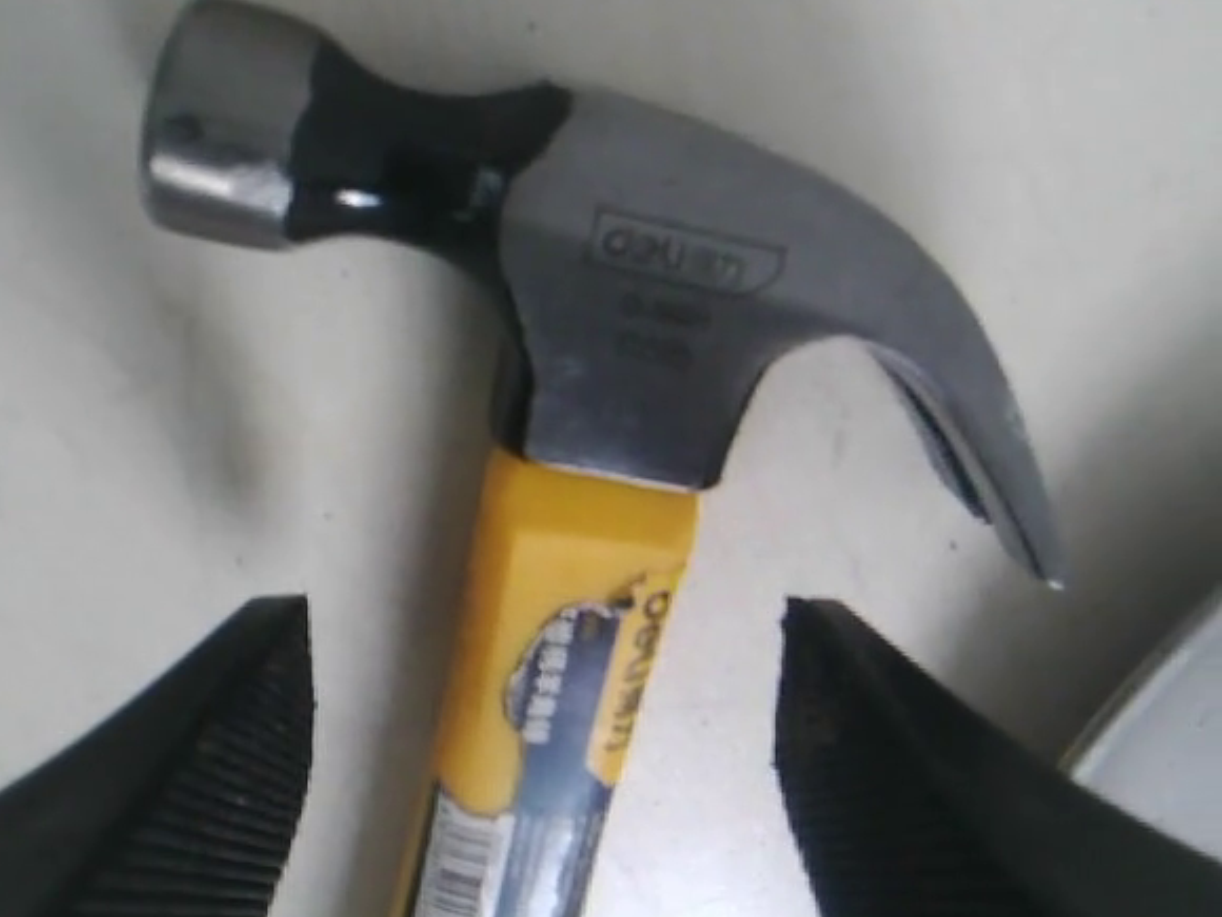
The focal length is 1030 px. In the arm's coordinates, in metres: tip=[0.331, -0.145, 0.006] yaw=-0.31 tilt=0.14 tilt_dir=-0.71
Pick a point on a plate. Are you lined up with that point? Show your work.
Plate: pixel (1170, 728)
Where the gripper would land: (547, 619)
Error right in the picture ~ 0.095 m
Error up in the picture ~ -0.030 m
Picture right, in the arm's axes = (cos(yaw), sin(yaw)) = (cos(-0.31), sin(-0.31)) = (0.952, -0.305)
Picture up, in the arm's axes = (-sin(yaw), cos(yaw)) = (0.305, 0.952)
Move = error right * picture right + error up * picture up = 0.095 * (0.952, -0.305) + (-0.030) * (0.305, 0.952) = (0.081, -0.058) m
Goal = tip + move = (0.331, -0.145) + (0.081, -0.058) = (0.412, -0.203) m
Length of the move = sqrt(0.081**2 + (-0.058)**2) = 0.100 m
Lined up (within 0.02 m)? 0.100 >= 0.02, so no
